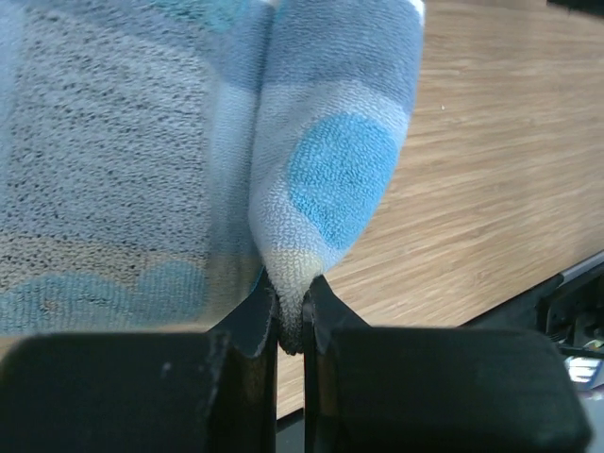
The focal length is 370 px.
Is the spot at (402,188) more remote from the camera than the spot at (106,204)?
Answer:
yes
Please determine how far apart the spot at (60,142) and the spot at (271,103) are. Tell me briefly.
Answer:
About 6.9 cm, straight-line.
What's the camera's distance to the spot at (321,58)? Tell me briefly.
Answer:
Somewhere near 12.6 cm.
Estimate the camera's range to the spot at (271,103). Tell me briefly.
Answer:
13.3 cm from the camera.
i need the depth for the spot at (261,237)
Tell me briefly.
Answer:
11.9 cm, roughly.
